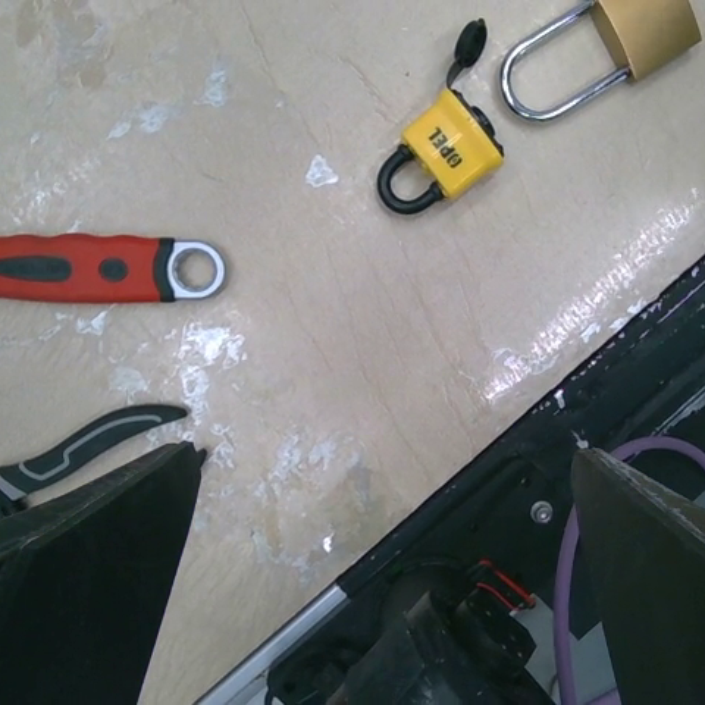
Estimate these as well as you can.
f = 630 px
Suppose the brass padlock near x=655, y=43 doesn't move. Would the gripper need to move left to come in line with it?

nope

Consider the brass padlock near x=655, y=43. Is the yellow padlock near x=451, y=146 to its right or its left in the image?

left

